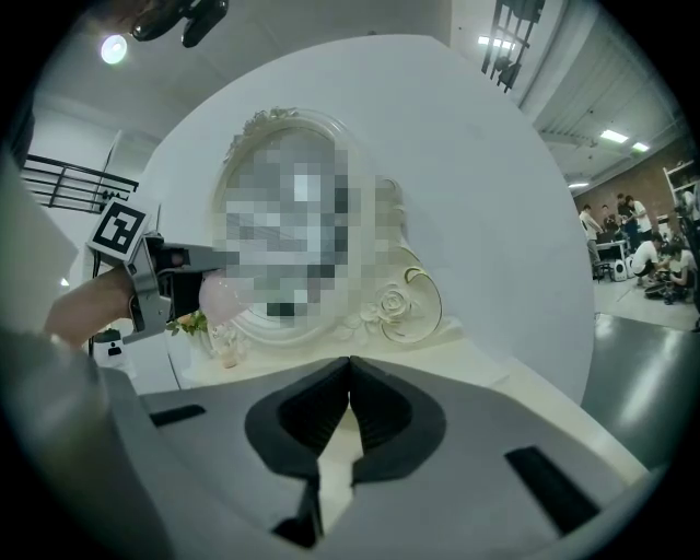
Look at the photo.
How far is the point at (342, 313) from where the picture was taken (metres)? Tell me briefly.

The point at (342, 313) appears at a camera distance of 0.309 metres.

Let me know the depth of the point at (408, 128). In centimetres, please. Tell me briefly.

The point at (408, 128) lies at roughly 29.4 centimetres from the camera.

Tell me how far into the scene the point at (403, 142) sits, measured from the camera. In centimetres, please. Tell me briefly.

The distance from the camera to the point at (403, 142) is 29.7 centimetres.

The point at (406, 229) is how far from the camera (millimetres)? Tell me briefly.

The z-distance from the camera to the point at (406, 229) is 292 millimetres.

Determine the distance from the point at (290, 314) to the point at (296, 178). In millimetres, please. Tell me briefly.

Between the point at (290, 314) and the point at (296, 178), the distance is 344 millimetres.

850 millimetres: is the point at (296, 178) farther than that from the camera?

no

